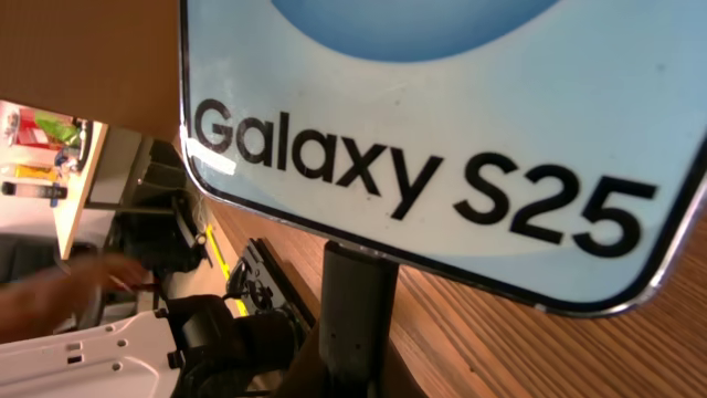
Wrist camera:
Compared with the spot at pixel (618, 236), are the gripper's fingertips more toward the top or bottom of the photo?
The gripper's fingertips are closer to the bottom edge than the spot at pixel (618, 236).

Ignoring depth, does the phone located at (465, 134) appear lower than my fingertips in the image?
No.

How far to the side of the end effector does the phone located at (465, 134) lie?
About 1.4 cm to the right.

